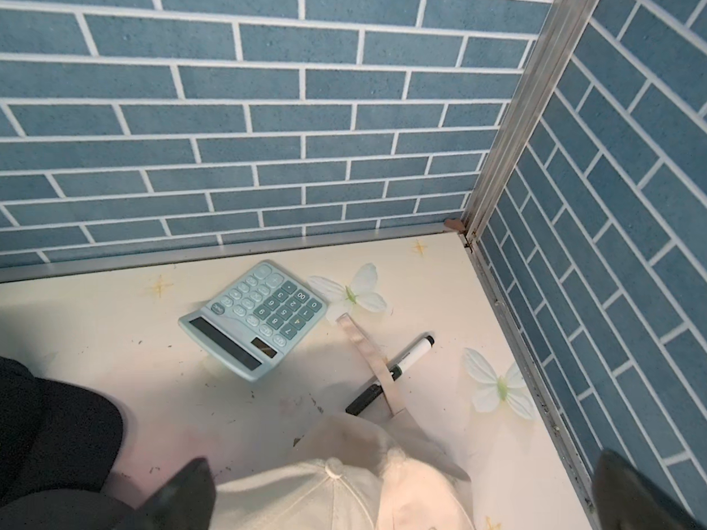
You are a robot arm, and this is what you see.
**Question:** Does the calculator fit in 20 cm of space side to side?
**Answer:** Yes

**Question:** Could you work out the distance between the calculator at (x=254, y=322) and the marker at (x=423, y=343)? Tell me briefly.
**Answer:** Approximately 23.2 cm.

